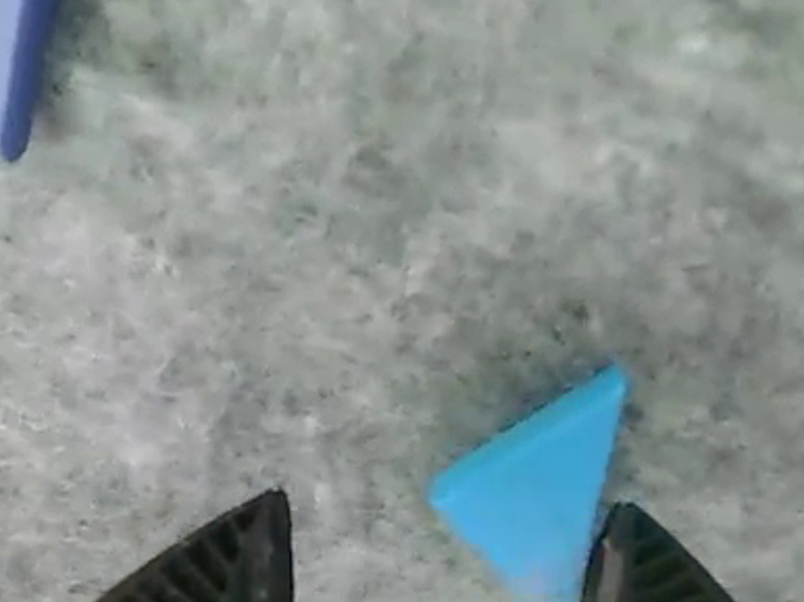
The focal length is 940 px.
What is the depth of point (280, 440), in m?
0.151
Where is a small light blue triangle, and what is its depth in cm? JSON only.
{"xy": [538, 480], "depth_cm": 13.9}
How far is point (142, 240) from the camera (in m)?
0.137
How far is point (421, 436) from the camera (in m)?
0.148
